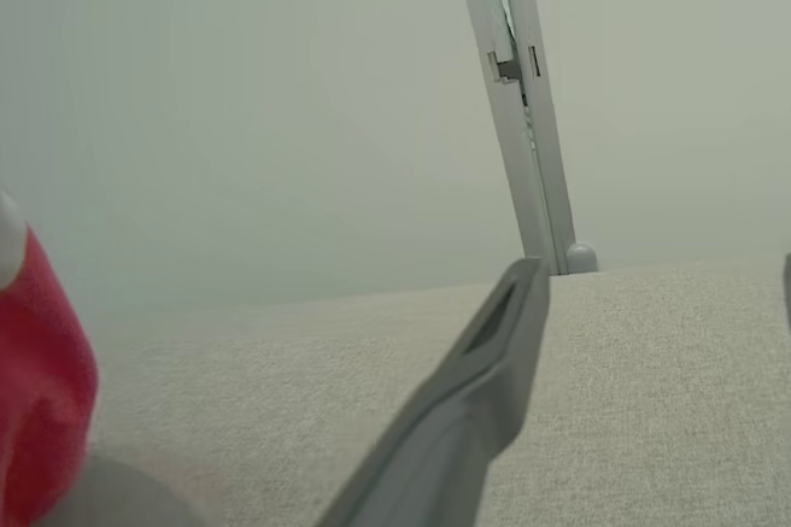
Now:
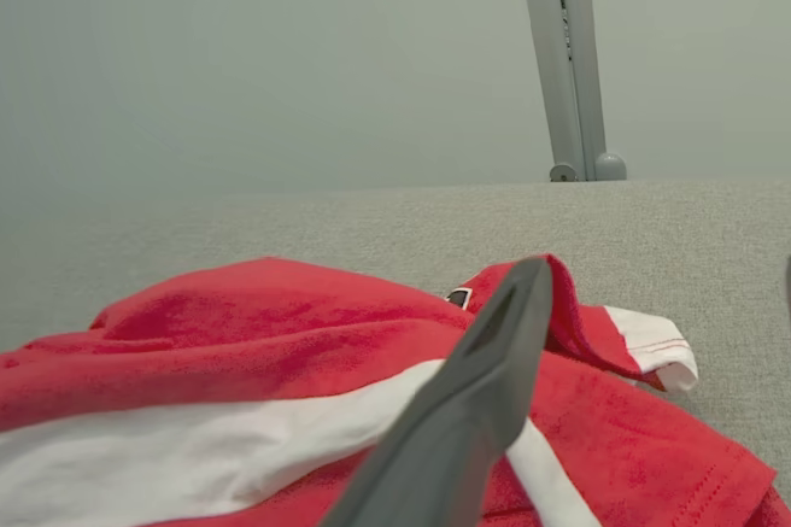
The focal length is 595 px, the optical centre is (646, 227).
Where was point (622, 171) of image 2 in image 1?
[593, 261]
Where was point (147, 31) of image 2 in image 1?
[123, 158]
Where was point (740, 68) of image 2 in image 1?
[699, 156]
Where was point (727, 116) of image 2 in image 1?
[691, 201]
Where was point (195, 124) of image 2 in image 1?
[169, 244]
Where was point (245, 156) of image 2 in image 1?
[218, 272]
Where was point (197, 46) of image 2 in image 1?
[171, 169]
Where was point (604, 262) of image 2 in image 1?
[567, 358]
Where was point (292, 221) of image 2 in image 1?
[260, 338]
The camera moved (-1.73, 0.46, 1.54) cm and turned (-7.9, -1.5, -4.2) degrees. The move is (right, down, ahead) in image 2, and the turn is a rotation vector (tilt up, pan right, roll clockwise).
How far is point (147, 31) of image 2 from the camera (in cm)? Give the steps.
In image 1: (123, 158)
Lens distortion: too large to triangulate
Depth by eye ~ 69.3 cm
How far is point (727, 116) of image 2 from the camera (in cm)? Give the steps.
In image 1: (691, 201)
Lens distortion: small
Without the rotation = (691, 201) rotated by (7.9, 1.5, 4.2) degrees = (712, 122)
Parallax in x = 712 - 727 = -15 px
Pixels from centre = 712 - 646 = 66 px
Depth = (focal length * move right - pixels from centre * move ahead) / parallax = (595 * (-1.73) - 66 * 1.54) / (-15) = (-1029.35 - 101.64) / (-15) = -1130.99 / (-15) = 75.4 cm
